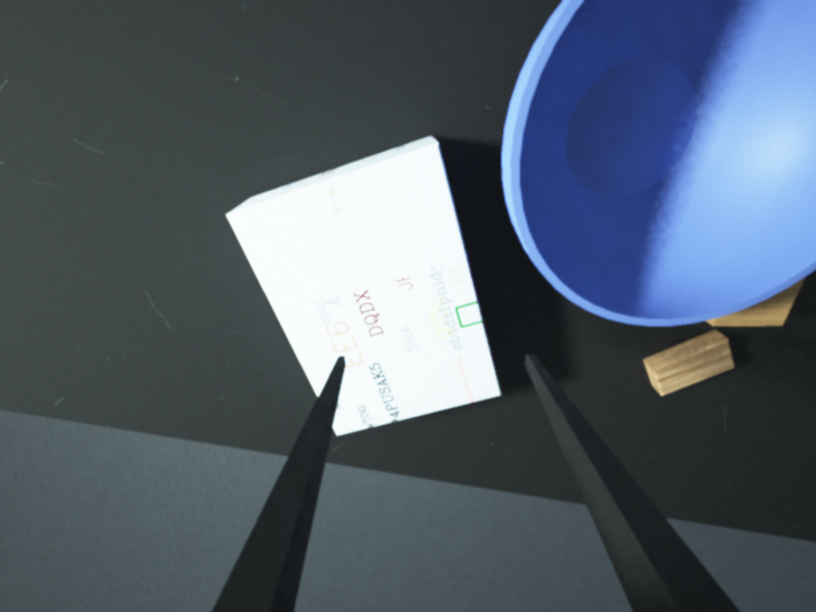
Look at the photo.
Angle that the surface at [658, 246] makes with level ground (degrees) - 47 deg
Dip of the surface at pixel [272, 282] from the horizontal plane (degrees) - 0 deg
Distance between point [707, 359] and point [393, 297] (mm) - 188 mm
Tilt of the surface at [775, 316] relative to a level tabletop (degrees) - 0 deg
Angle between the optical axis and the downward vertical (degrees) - 26 deg
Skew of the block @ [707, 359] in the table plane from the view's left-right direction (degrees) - 29 deg
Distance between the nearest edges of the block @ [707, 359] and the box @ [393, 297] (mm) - 94 mm
